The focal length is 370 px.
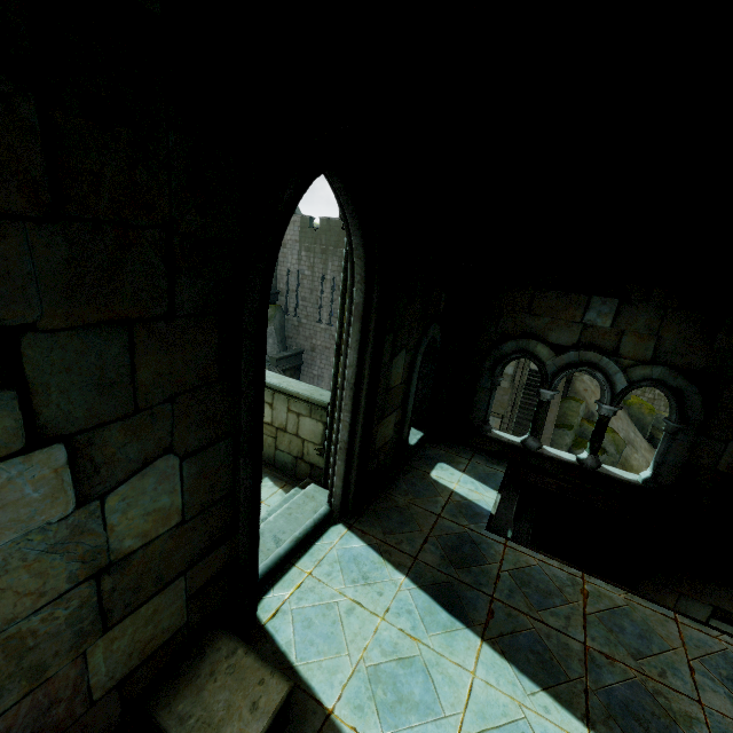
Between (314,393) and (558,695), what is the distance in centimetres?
451

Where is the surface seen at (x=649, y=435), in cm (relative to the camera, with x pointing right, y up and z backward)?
(2062, -504, -2666)

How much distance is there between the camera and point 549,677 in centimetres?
342

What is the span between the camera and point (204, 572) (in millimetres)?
2775

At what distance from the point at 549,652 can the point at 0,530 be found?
451 centimetres

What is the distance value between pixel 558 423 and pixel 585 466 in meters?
18.8

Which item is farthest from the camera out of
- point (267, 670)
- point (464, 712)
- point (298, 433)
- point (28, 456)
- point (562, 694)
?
point (298, 433)

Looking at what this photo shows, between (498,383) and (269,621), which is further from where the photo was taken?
(498,383)

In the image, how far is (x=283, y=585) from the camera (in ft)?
13.1

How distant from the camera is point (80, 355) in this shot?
5.51ft

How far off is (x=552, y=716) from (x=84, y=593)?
3752mm

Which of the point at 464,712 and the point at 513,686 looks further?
the point at 513,686

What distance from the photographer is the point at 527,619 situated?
13.0 ft

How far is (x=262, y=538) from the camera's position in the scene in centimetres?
445

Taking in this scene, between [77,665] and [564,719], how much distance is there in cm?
371

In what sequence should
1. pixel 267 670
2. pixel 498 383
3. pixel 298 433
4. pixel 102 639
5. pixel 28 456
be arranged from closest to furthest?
1. pixel 28 456
2. pixel 102 639
3. pixel 267 670
4. pixel 298 433
5. pixel 498 383

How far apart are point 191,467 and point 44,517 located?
0.79 m

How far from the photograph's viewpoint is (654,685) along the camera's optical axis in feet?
11.4

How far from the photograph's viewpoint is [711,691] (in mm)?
3477

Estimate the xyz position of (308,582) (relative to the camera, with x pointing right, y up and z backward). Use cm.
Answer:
(-64, -240, -407)

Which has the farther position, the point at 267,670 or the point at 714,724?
the point at 714,724

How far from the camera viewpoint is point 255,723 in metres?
2.50

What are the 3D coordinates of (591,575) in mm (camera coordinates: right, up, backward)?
(2890, -2684, -4707)
